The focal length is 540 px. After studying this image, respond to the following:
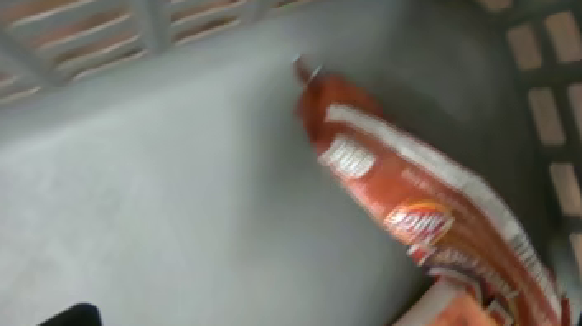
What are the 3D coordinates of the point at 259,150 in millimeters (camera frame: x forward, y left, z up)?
(222, 12, 5)

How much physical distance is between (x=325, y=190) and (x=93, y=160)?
0.093 metres

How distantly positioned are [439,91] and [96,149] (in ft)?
0.477

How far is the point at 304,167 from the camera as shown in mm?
227

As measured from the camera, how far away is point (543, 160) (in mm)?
242

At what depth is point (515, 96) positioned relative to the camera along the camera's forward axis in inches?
9.43

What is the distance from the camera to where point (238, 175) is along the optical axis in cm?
22.1

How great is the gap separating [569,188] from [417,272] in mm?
79

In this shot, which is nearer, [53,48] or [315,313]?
[53,48]

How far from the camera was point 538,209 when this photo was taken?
0.251 meters

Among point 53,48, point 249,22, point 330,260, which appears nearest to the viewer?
point 53,48

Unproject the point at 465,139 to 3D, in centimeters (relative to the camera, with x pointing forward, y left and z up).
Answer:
(24.1, -8.0, 1.1)

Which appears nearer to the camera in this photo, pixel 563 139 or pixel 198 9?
pixel 198 9

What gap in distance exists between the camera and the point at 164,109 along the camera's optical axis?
0.690 ft

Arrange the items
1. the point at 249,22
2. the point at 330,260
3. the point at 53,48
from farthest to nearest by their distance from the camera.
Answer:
the point at 330,260, the point at 249,22, the point at 53,48

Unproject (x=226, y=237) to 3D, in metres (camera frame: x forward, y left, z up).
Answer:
(0.222, 0.026, -0.030)

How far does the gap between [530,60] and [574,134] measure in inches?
1.46

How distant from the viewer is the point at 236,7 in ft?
0.591

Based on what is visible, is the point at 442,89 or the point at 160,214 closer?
the point at 160,214

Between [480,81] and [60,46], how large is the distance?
17.3 cm

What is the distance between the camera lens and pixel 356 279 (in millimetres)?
236

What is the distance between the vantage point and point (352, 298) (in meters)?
0.237

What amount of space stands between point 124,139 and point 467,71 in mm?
149
